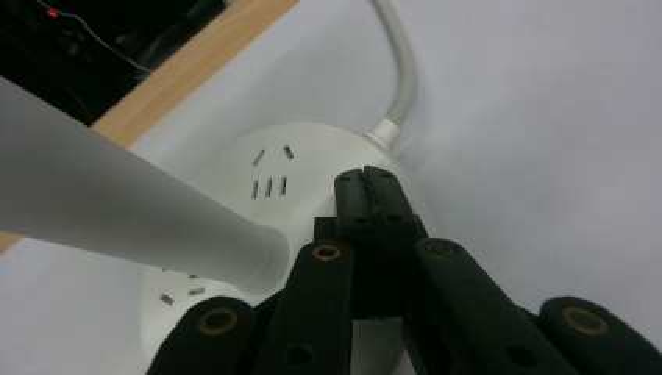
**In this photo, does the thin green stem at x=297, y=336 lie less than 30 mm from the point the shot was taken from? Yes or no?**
This image doesn't seem to have a thin green stem in it.

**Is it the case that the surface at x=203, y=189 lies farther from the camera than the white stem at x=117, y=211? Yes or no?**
Yes.

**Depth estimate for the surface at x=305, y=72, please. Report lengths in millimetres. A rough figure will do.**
Roughly 193 mm from the viewpoint.

